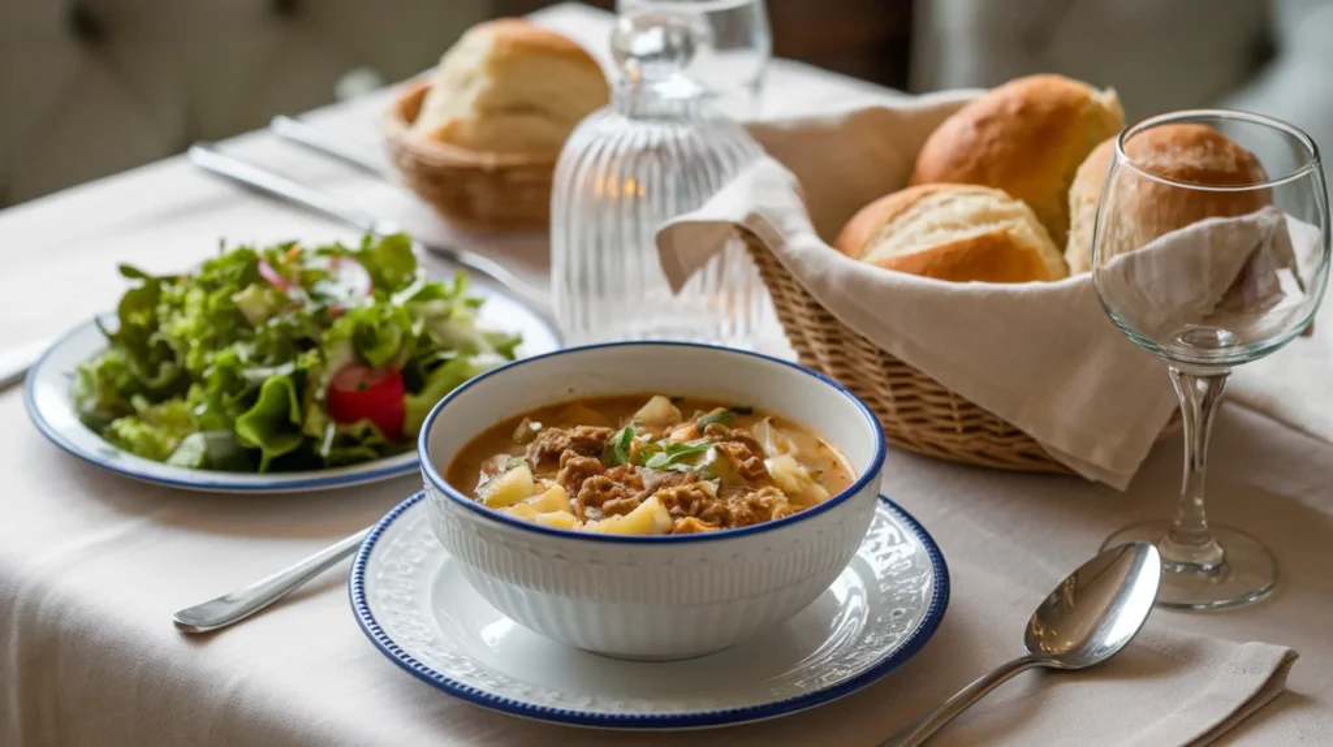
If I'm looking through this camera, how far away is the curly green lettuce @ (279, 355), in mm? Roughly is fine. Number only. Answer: 974
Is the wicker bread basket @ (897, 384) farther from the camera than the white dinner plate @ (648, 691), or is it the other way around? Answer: wicker bread basket
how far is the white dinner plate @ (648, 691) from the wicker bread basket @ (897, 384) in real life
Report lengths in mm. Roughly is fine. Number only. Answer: 212
